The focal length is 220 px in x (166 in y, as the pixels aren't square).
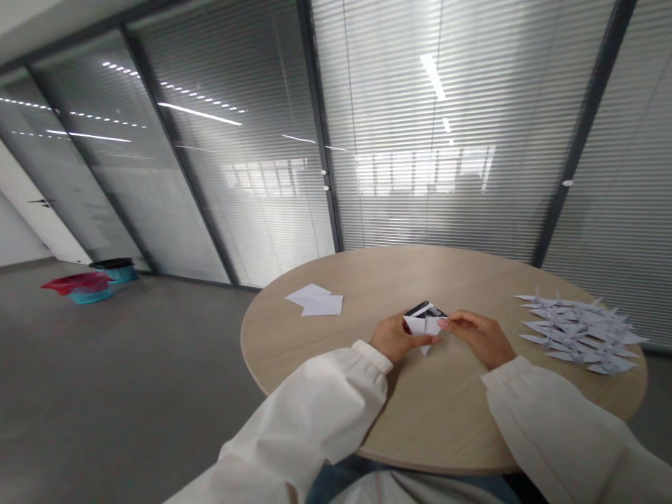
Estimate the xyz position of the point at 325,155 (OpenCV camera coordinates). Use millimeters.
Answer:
(-45, -676, 1220)

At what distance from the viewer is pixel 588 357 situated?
0.279 meters

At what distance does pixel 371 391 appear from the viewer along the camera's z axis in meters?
0.263

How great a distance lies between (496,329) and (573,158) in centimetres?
104.2

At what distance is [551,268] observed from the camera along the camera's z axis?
912mm

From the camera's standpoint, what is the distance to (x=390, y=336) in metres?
0.312

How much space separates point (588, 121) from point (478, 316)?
1.062 m

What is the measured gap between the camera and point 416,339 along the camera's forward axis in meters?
0.316

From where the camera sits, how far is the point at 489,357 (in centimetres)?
25.0

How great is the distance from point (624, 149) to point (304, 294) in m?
1.380

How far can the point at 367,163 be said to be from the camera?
21.808 feet

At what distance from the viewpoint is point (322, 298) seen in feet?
1.924

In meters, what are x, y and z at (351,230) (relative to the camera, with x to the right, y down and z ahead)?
(0.109, -0.191, 1.467)

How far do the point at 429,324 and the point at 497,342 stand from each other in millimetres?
95

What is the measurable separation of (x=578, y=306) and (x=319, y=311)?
22.73 inches

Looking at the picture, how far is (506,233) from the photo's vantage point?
5.361 feet

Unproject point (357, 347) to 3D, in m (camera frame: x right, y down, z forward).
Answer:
(0.032, 0.178, 0.313)
